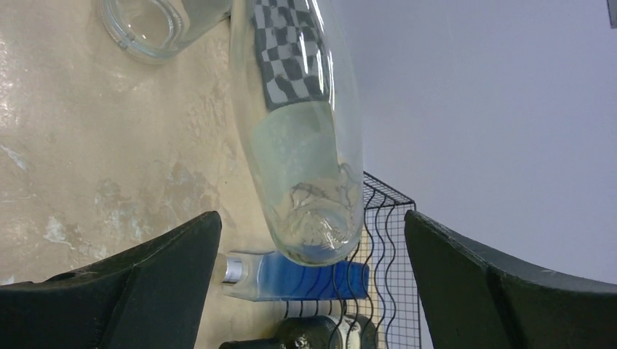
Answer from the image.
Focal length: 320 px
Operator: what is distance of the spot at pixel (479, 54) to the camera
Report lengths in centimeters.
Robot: About 60.5 centimeters.
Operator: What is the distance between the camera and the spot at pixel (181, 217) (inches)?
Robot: It's 14.8 inches away.
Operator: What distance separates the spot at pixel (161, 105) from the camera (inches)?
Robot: Approximately 14.8 inches.
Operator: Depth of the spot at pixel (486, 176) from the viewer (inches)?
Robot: The spot at pixel (486, 176) sits about 23.8 inches away.
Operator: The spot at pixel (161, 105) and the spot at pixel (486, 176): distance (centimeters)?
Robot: Around 56.8 centimeters.
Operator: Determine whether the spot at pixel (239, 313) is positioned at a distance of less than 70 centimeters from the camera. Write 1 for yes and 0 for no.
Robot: 1
